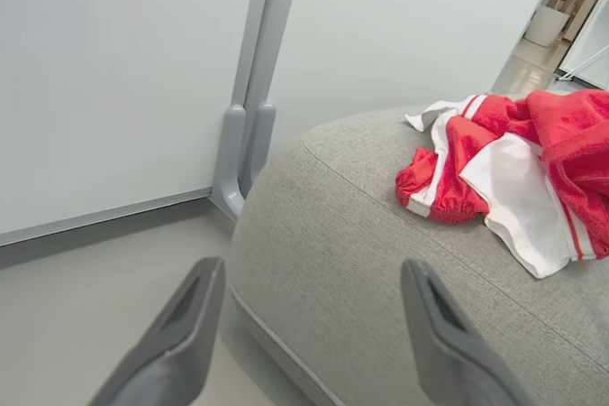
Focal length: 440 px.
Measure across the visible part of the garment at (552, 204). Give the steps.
Physical size ~ 16.5 cm
Edges: (551, 93), (554, 271)
Apparent size = sqrt((554 - 551)**2 + (271 - 93)**2) = 178 px
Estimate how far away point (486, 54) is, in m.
1.231
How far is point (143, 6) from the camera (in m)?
0.528
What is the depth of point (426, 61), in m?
1.040
